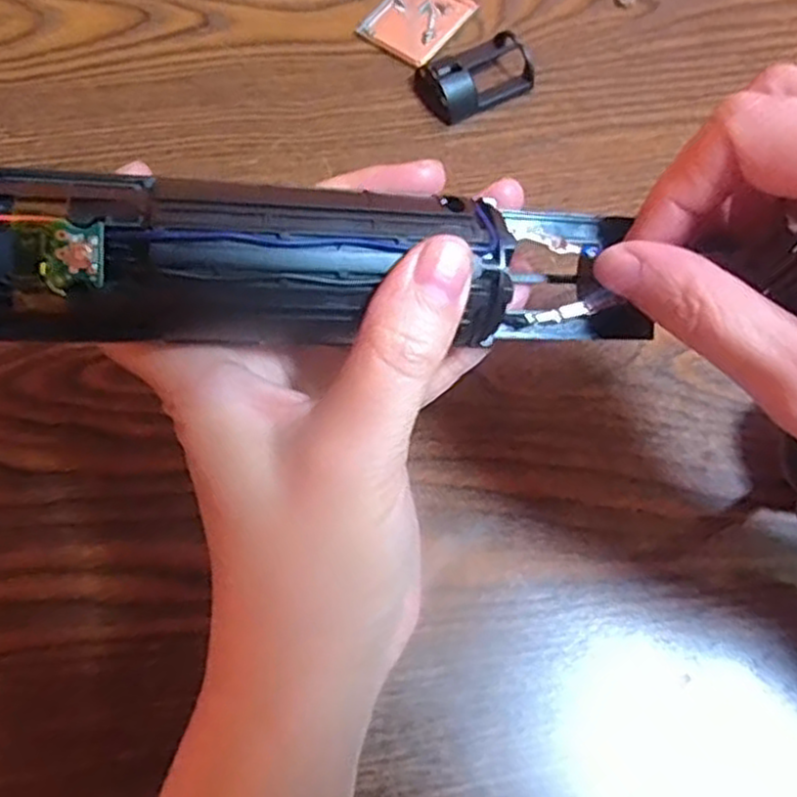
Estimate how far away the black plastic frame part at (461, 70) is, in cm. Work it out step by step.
Edge pixels: (421, 101), (528, 53)
Real size: about 5.0 cm
Size in pixels = sqrt((528 - 421)^2 + (101 - 53)^2) = 117 px
Focal length: about 760 px
Distance from the camera = focal length * real size / size in pixels = 760 * 5.0 / 117 = 32.5 cm
